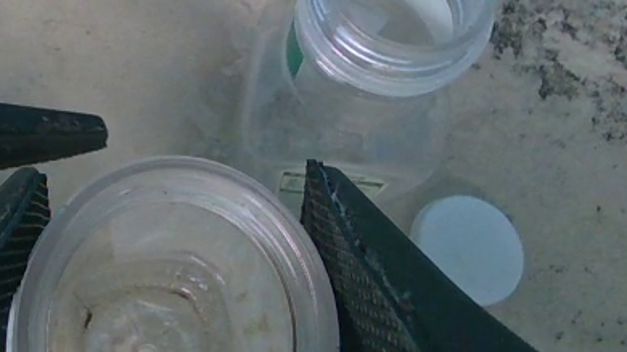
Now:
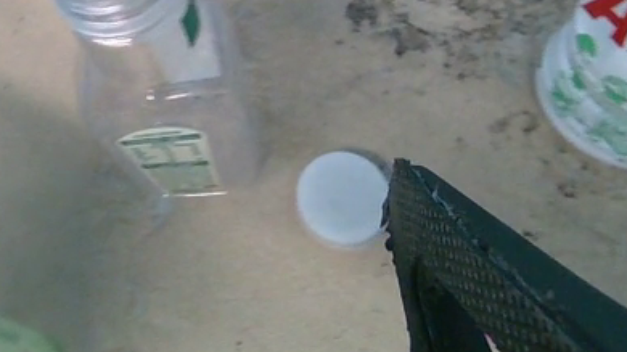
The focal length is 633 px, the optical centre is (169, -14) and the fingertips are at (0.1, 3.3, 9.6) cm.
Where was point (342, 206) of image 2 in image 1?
[468, 260]
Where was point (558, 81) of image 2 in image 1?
out of view
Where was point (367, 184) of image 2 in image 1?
[499, 241]
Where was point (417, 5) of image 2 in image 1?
[569, 44]
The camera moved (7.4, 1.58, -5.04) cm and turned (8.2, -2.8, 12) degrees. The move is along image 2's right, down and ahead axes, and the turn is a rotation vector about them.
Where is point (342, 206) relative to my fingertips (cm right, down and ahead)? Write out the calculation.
Match in image 1: (468, 260)
Lens distortion: small
Corrected for the turn = (468, 260) rotated by (-8.2, 2.8, -12) degrees = (596, 303)
Shift in x = 596 − 342 = 254 px
Pixels from centre = 596 − 169 = 427 px
Depth = (focal length × move right − pixels from centre × move ahead) ÷ shift = (633 × 7.4 − 427 × (-5.04)) ÷ 254 = (4684.2 − (-2152.08)) ÷ 254 = 6836.28 ÷ 254 = 26.9 cm
Right of the camera = (x − centre x) × depth ÷ focal length = (342 − 169) × 26.9 ÷ 633 = 7.4 cm
Down from the camera = (y − centre y) × depth ÷ focal length = (206 − (-14)) × 26.9 ÷ 633 = 9.3 cm
Offset = (right, down, depth) − fingertips = (7.4, 9.3, 26.9) − (0.1, 3.3, 9.6) = (7.3, 6.0, 17.3) cm
Between the fingers? no
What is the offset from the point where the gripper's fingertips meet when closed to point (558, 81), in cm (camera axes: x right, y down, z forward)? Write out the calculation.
Match in image 1: out of view, so can't triangulate
Depth ≈ 25.6 cm
Right of the camera ≈ 16.0 cm
Down from the camera ≈ 3.9 cm
Offset = (right, down, depth) − fingertips = (16.0, 3.9, 25.6) − (0.1, 3.3, 9.6) = (15.9, 0.6, 16.0) cm
Between the fingers? no
